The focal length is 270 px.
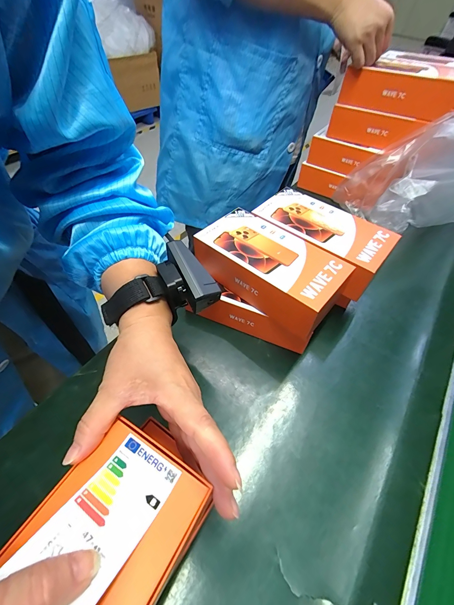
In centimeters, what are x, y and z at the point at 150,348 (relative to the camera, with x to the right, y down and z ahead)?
(-6.1, 3.7, 21.9)

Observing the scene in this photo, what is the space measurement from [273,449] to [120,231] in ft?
0.901

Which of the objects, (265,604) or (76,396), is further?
(76,396)

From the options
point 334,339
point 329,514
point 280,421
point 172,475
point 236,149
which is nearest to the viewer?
point 172,475

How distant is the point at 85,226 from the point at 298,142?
1.948 ft

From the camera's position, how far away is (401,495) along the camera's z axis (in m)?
0.273

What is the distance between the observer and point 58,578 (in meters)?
0.129

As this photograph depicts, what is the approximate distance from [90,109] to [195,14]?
1.501 ft

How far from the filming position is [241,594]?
0.229 meters

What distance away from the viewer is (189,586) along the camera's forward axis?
23.1 centimetres

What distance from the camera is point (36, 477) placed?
279mm

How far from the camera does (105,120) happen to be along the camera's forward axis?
21.0 cm

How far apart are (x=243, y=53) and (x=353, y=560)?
728 millimetres

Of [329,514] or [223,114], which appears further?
[223,114]

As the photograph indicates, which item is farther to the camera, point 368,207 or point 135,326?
point 368,207

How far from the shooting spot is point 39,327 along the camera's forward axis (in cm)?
40.9

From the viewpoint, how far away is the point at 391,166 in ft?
1.620

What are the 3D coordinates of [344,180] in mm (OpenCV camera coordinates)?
(243, -254, 570)

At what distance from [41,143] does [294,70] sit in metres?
0.536

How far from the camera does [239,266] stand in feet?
1.050

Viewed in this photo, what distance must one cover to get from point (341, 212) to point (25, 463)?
0.485 meters

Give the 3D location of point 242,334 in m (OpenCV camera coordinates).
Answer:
(0.021, 0.045, 0.388)

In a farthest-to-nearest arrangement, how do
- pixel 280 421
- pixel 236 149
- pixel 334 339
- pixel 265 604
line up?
pixel 236 149 > pixel 334 339 > pixel 280 421 > pixel 265 604
